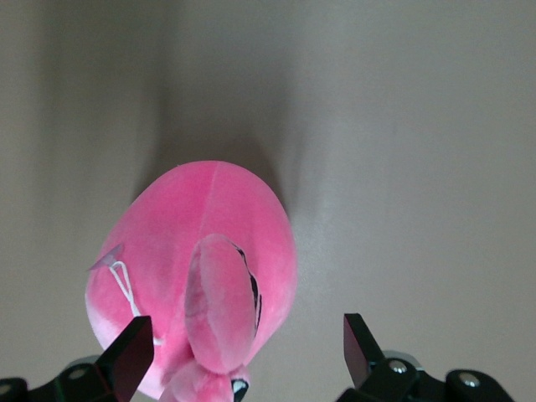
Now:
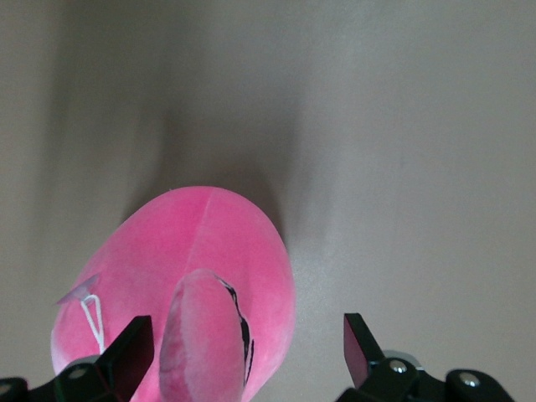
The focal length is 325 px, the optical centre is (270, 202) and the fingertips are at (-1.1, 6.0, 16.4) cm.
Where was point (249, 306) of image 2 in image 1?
[256, 266]
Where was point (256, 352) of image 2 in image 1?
[264, 304]
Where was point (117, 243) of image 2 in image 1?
[135, 215]
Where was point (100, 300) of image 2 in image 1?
[126, 265]
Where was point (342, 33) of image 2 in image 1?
[335, 5]
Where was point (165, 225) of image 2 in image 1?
[177, 198]
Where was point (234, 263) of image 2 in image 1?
[241, 229]
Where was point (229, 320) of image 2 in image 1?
[241, 274]
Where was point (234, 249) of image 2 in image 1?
[241, 216]
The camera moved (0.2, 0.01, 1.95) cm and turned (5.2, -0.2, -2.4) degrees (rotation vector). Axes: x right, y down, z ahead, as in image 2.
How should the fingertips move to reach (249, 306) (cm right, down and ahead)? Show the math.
Same point in image 1: (256, 266)
Lens distortion: small
Corrected for the turn = (256, 266) rotated by (-5.2, 0.2, 2.4) degrees = (253, 297)
Disparity in y = 297 - 306 = -9 px, too small to triangulate
Depth by eye ≈ 17.2 cm
Right of the camera = (x - centre x) * depth / focal length = (249 - 270) * 17.2 / 325 = -1.1 cm
Down from the camera = (y - centre y) * depth / focal length = (306 - 202) * 17.2 / 325 = 5.5 cm
From the fingertips = (right, down, depth) - fingertips = (-1.1, 5.5, 17.2) - (-1.1, 6.0, 16.4) = (0.0, -0.5, 0.8) cm
If I closed now, would that point be between the fingertips? maybe
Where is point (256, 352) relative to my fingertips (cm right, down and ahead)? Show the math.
Same point in image 1: (264, 304)
Lens distortion: small
Corrected for the turn = (264, 304) rotated by (-5.2, 0.2, 2.4) degrees = (260, 337)
Disparity in y = 337 - 352 = -15 px
Pixels from centre = 337 - 202 = 135 px
Depth = (focal length * move down - pixels from centre * move ahead) / disparity = (325 * 0.01 - 135 * 1.95) / (-15) = (3.25 - 263.25) / (-15) = -260 / (-15) = 17.3 cm
Right of the camera = (x - centre x) * depth / focal length = (256 - 270) * 17.3 / 325 = -0.7 cm
Down from the camera = (y - centre y) * depth / focal length = (352 - 202) * 17.3 / 325 = 8.0 cm
From the fingertips = (right, down, depth) - fingertips = (-0.7, 8.0, 17.3) - (-1.1, 6.0, 16.4) = (0.4, 2.0, 0.9) cm
If I closed now, would that point be between the fingertips? no
